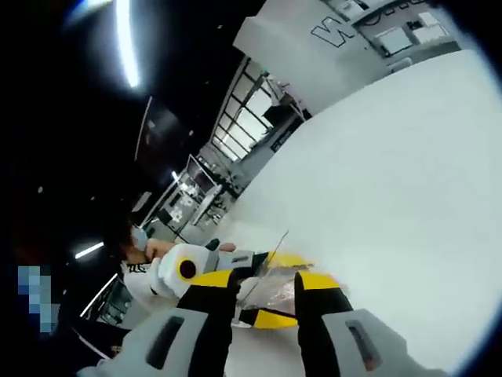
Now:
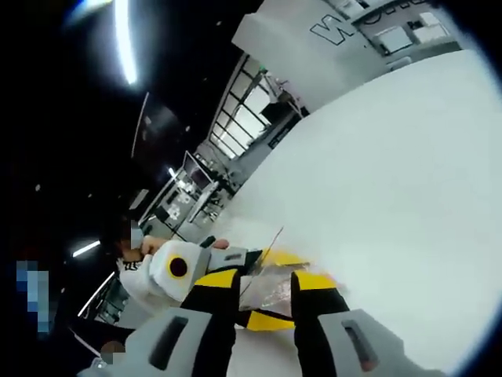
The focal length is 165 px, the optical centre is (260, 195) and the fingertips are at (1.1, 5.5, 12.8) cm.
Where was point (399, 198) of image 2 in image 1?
[399, 201]
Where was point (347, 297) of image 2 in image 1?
[349, 297]
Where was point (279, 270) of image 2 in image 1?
[285, 271]
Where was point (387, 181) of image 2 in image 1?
[387, 184]
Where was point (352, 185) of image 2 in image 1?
[353, 188]
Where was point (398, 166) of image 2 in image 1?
[398, 170]
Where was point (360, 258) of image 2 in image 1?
[361, 260]
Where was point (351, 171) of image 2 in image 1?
[352, 175]
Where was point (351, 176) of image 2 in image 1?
[352, 179]
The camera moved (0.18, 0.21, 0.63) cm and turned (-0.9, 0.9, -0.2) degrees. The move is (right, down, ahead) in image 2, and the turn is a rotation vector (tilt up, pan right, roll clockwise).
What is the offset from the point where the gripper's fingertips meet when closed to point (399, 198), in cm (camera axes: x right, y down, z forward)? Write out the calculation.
In image 1: (399, 201)
Lens distortion: too large to triangulate
Estimated depth ≈ 16.2 cm
Right of the camera ≈ 18.5 cm
Down from the camera ≈ 0.3 cm
From the fingertips = (right, down, depth) - fingertips = (18.5, 0.3, 16.2) - (1.1, 5.5, 12.8) = (17.4, -5.2, 3.4) cm
Between the fingers? no
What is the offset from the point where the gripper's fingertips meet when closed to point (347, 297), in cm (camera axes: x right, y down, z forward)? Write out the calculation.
In image 1: (349, 297)
Lens distortion: too large to triangulate
Estimated depth ≈ 13.6 cm
Right of the camera ≈ 9.3 cm
Down from the camera ≈ 11.0 cm
From the fingertips = (right, down, depth) - fingertips = (9.3, 11.0, 13.6) - (1.1, 5.5, 12.8) = (8.2, 5.5, 0.8) cm
Between the fingers? no
